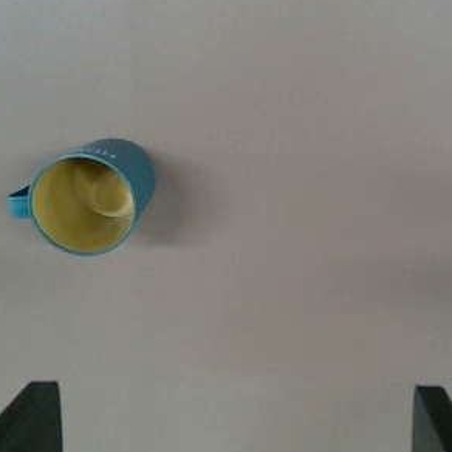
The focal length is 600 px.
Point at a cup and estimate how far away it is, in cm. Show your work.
Location: (87, 197)
Edges: (45, 236), (144, 150)
Apparent size = √((144 − 45)² + (236 − 150)²) = 131 px
True size ≈ 11.2 cm
Distance = focal length × true size ÷ apparent size = 600 × 11.2 ÷ 131 = 51.3 cm
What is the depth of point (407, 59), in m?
0.522
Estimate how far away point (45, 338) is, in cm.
57.9
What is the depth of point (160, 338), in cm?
58.0
